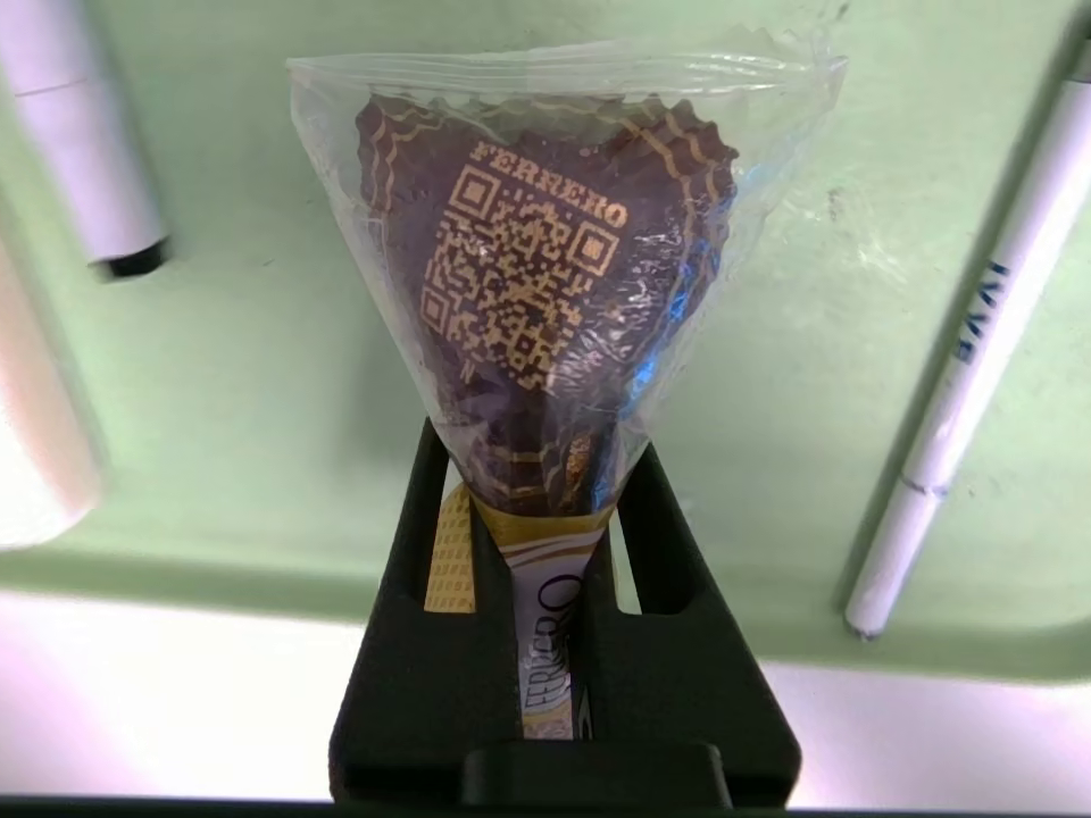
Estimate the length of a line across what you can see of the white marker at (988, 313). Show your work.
Physical size ≈ 1.2 cm
Endpoints: (970, 305), (1023, 330)
Size in pixels = √((1023 - 970)² + (330 - 305)²) = 59 px
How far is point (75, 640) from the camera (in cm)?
24.1
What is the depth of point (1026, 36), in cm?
12.3
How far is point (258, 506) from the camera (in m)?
0.198
